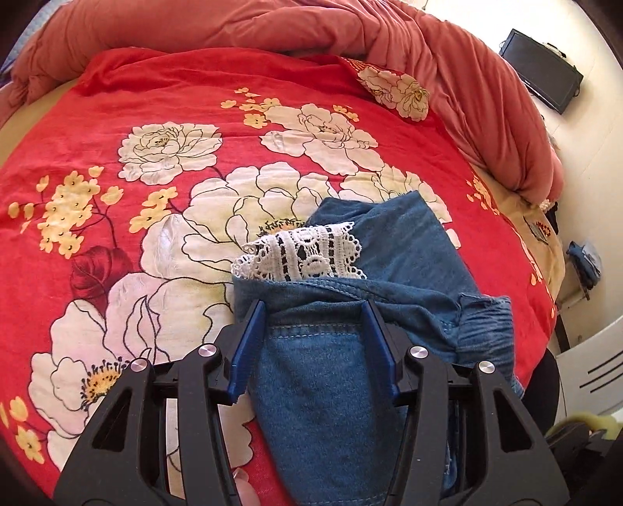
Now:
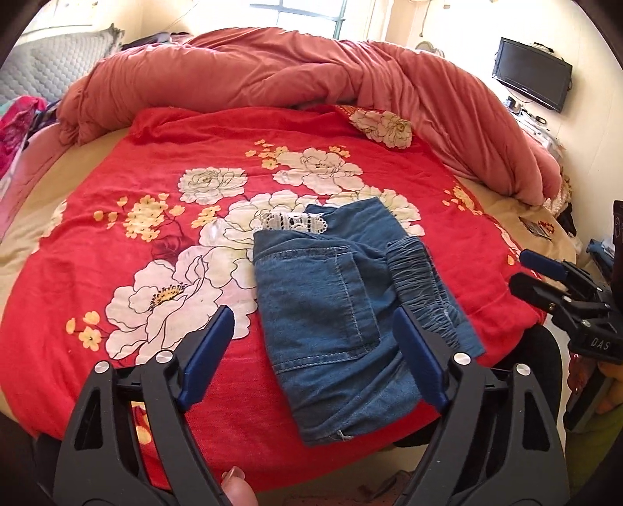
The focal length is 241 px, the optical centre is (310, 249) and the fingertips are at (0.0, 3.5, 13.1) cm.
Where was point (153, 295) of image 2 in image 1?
[82, 380]
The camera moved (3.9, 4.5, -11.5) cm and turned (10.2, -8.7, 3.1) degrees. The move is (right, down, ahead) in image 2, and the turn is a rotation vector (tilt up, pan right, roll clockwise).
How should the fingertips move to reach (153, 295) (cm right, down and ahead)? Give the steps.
In image 1: (82, 380)
Lens distortion: too large to triangulate
Depth ≈ 18.5 cm
Right of the camera ≈ -14.5 cm
Down from the camera ≈ 4.3 cm
From the fingertips = (right, down, depth) - fingertips = (-14.5, 4.3, 18.5) - (0.0, 3.5, 13.1) = (-14.5, 0.8, 5.4) cm
If I closed now, would that point be between the fingertips? no
